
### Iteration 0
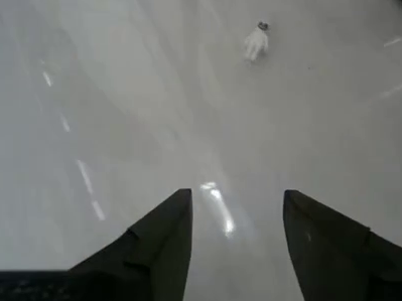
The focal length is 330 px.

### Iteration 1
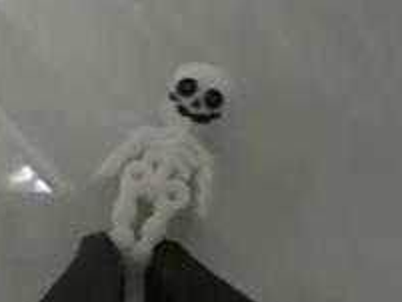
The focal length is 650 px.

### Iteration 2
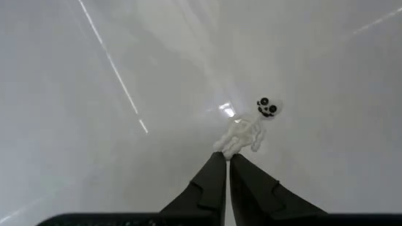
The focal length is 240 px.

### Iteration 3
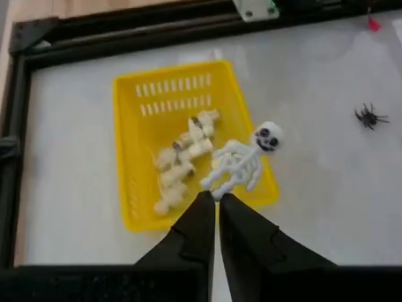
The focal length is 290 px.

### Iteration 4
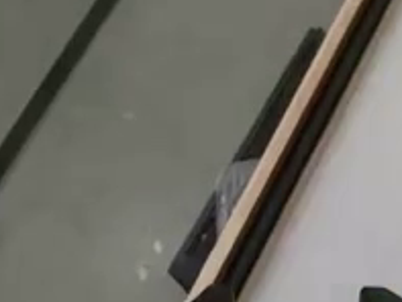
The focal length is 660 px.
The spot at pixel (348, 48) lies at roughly 61.2 centimetres from the camera.
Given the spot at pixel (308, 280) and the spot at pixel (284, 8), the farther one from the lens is the spot at pixel (284, 8).
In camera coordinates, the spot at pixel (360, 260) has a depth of 53.1 centimetres.
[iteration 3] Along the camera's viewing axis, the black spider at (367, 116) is 31.7 centimetres out.
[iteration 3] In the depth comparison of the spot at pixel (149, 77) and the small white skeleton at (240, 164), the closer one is the small white skeleton at (240, 164).
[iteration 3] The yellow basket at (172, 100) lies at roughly 30.1 centimetres from the camera.
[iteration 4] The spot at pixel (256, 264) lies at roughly 56.0 centimetres from the camera.
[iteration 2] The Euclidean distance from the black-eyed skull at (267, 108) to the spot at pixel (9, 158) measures 17.9 centimetres.
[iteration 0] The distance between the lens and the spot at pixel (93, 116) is 24.5 centimetres.
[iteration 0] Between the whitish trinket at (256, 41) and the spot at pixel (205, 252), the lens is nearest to the spot at pixel (205, 252).
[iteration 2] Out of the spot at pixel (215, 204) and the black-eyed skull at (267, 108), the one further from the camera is the black-eyed skull at (267, 108).
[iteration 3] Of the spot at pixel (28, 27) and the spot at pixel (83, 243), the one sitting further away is the spot at pixel (28, 27).
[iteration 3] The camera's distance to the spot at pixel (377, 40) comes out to 38.6 centimetres.
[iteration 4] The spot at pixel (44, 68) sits 196.5 centimetres from the camera.
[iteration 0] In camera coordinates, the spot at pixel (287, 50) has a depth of 26.7 centimetres.
